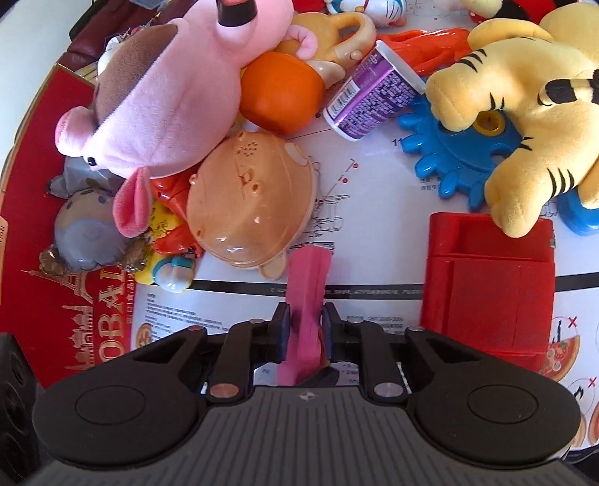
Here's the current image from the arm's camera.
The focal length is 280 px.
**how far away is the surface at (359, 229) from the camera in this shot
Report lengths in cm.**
That's 18.5 centimeters.

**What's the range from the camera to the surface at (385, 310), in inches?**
The camera is 6.5 inches from the surface at (385, 310).

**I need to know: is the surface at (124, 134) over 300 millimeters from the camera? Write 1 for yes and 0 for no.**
0

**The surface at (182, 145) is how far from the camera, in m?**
The camera is 0.152 meters from the surface at (182, 145).

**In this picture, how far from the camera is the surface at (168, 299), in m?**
I'd estimate 0.282 meters.

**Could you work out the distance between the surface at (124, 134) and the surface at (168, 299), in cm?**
Somewhere around 20.5 centimeters.

